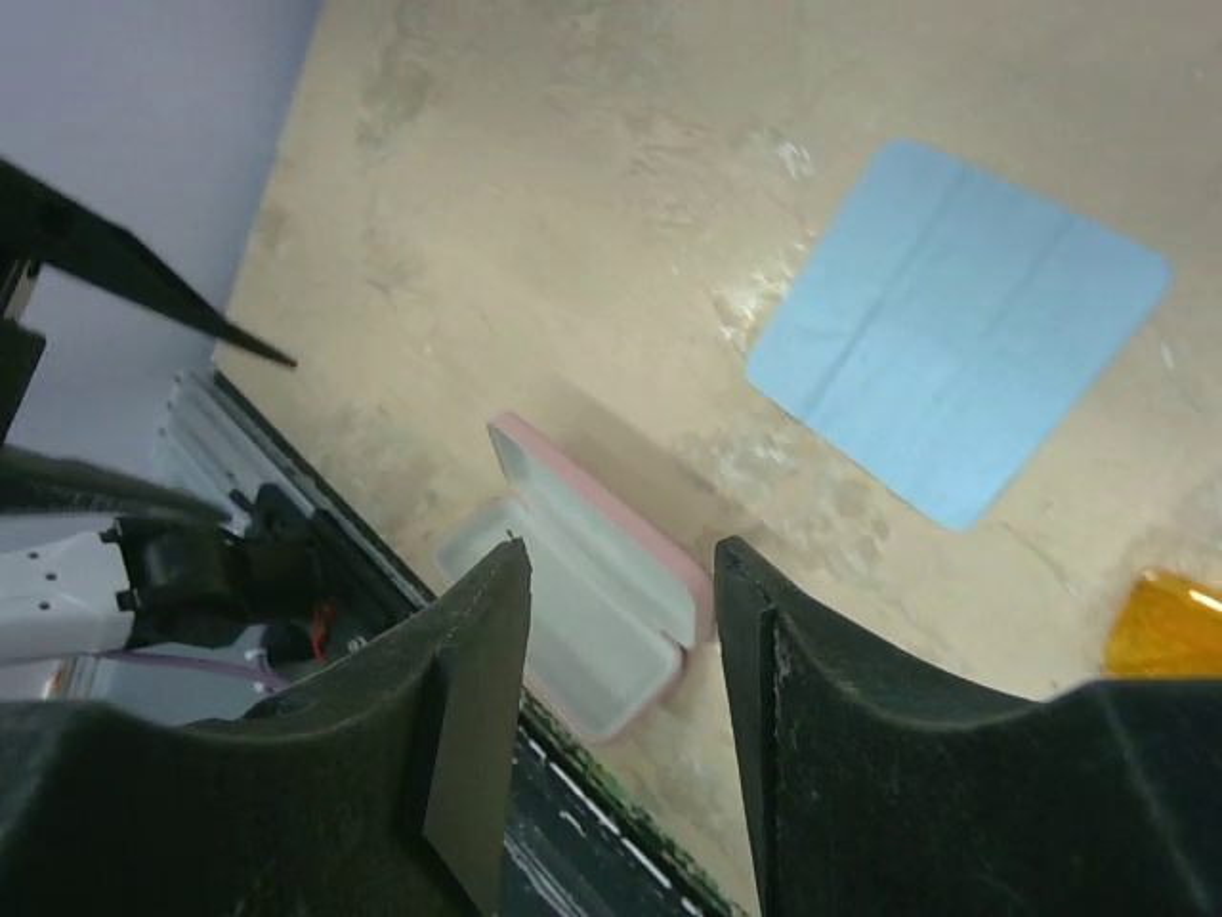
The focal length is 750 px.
What is the distance between the camera and the case at x=621, y=602? Use centimeters. Digits only. Answer: 42.9
For a two-finger grasp, how wide is the light blue cloth at x=957, y=310? Use centimeters. Digits only. Answer: 13.6
Measure how far the light blue cloth at x=957, y=310 and the case at x=621, y=602 are from each other. Use centimeters. Digits only. Answer: 23.1
